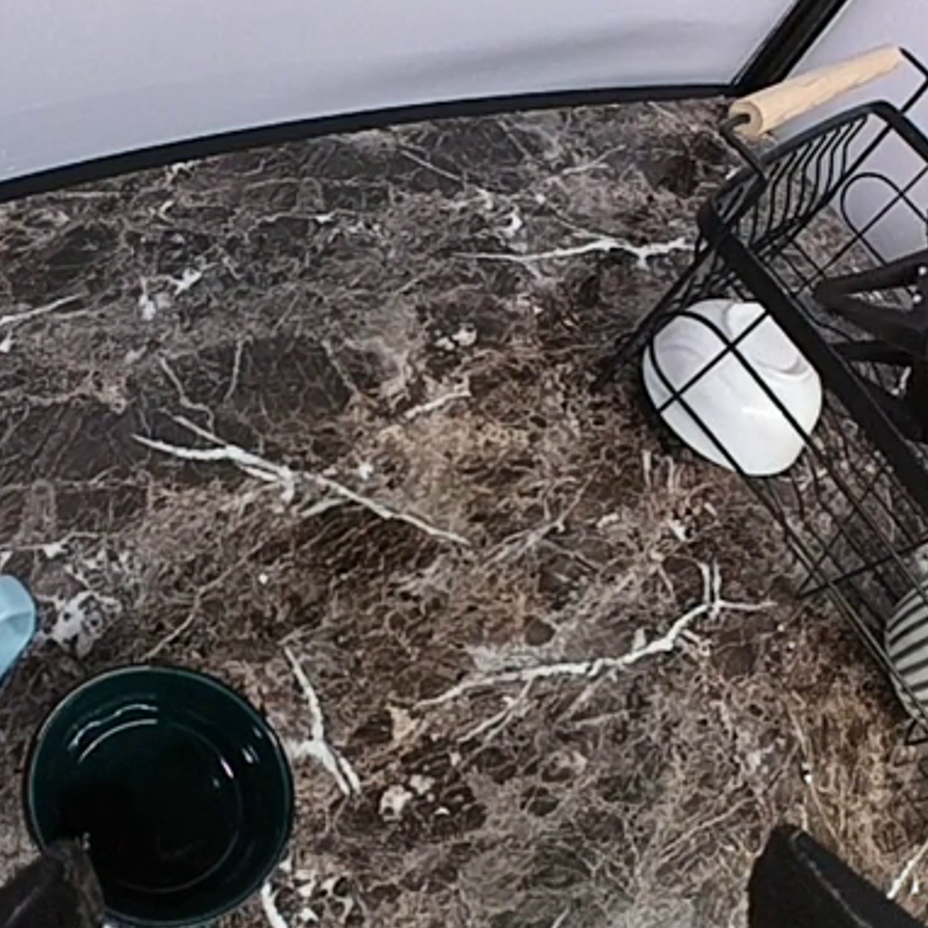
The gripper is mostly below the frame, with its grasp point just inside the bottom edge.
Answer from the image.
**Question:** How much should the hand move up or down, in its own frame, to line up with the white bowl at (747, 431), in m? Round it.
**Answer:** Shift 0.08 meters down.

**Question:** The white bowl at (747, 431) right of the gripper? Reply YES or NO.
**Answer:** YES

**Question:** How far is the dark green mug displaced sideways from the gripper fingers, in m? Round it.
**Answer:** Around 0.11 meters to the left.

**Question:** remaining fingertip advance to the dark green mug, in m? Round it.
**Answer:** Roughly 0.17 meters.

